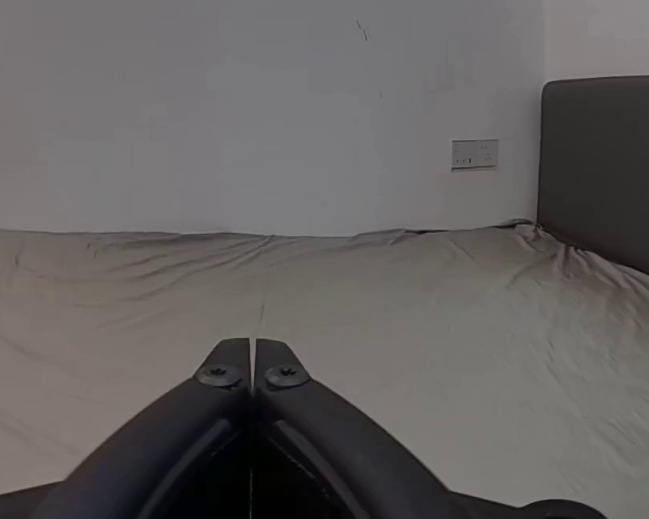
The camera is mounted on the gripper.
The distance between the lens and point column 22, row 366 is 63.1 cm.
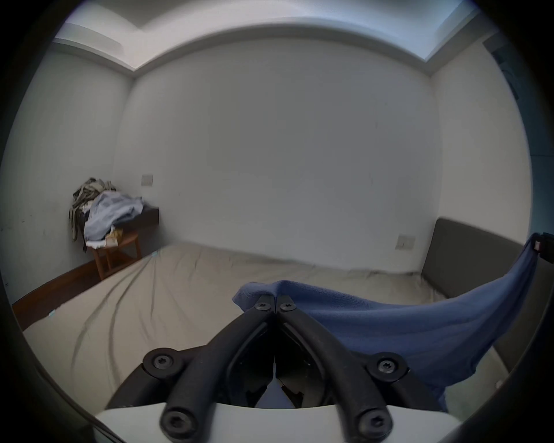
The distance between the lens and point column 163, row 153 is 108.5 cm.
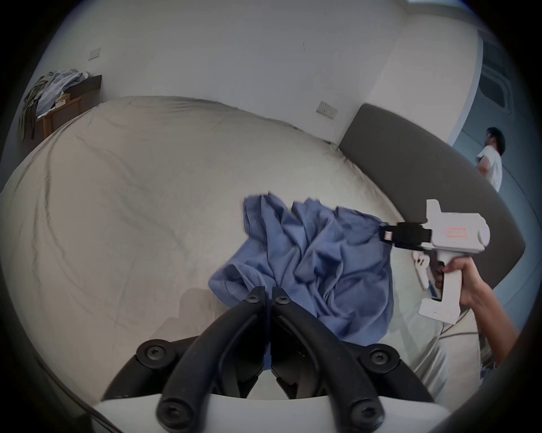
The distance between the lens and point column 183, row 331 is 13.5 cm.
